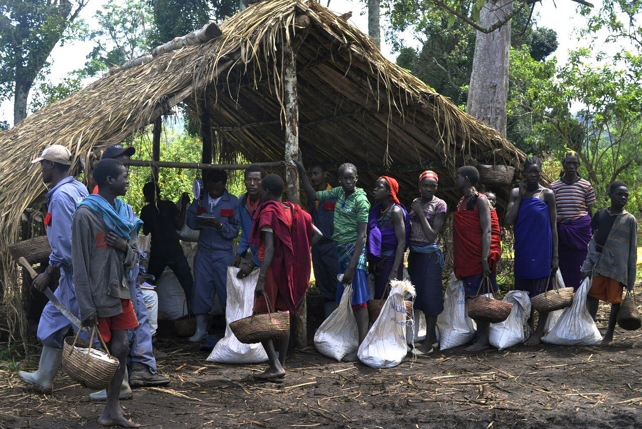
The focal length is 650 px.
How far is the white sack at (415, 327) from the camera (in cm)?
638.3
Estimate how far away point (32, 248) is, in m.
4.78
